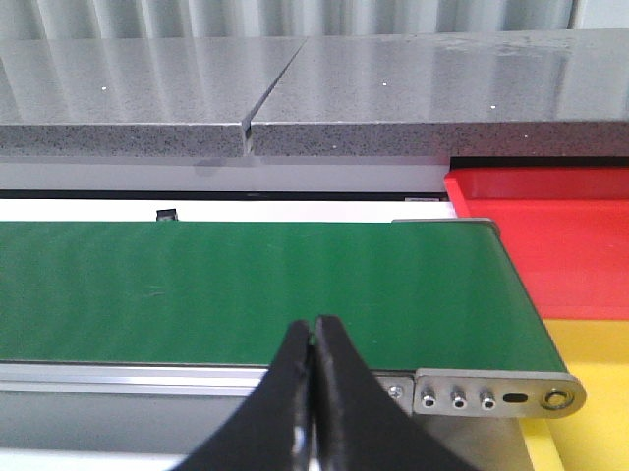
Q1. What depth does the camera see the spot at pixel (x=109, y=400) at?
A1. 26.3 centimeters

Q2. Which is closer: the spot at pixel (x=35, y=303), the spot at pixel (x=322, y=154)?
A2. The spot at pixel (x=35, y=303)

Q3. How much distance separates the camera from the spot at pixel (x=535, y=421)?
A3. 24.9 centimeters

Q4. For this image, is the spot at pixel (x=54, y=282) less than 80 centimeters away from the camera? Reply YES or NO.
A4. YES

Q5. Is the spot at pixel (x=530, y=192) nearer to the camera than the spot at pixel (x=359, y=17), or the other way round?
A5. The spot at pixel (x=530, y=192)

